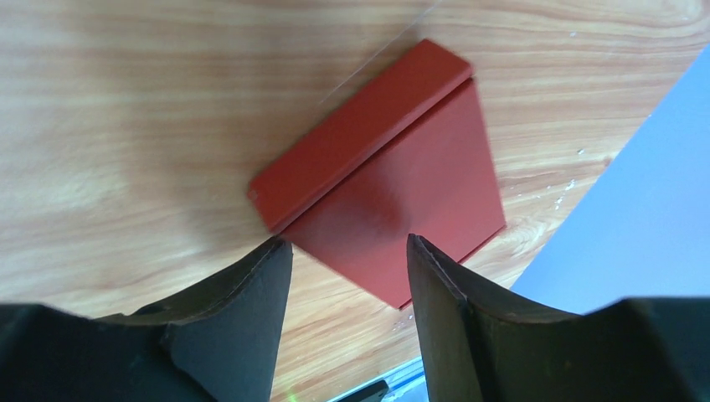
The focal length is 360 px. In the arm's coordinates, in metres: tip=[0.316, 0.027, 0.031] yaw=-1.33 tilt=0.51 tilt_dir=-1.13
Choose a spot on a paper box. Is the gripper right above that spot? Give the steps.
Paper box: at (394, 181)
Where the gripper would land: (337, 242)
Gap right in the picture ≈ 0.021 m
Gap up in the picture ≈ 0.031 m
Picture right, in the arm's axes = (cos(yaw), sin(yaw)) = (cos(-1.33), sin(-1.33)) = (0.238, -0.971)
Picture up, in the arm's axes = (-sin(yaw), cos(yaw)) = (0.971, 0.238)
Move = gap right × picture right + gap up × picture up = 0.021 × (0.238, -0.971) + 0.031 × (0.971, 0.238) = (0.035, -0.013) m
Target = tip + move = (0.316, 0.027) + (0.035, -0.013) = (0.351, 0.014) m
Length of the move = √(0.035² + (-0.013)²) = 0.037 m
Lined up (within 0.02 m)? 0.037 ≥ 0.02, so no
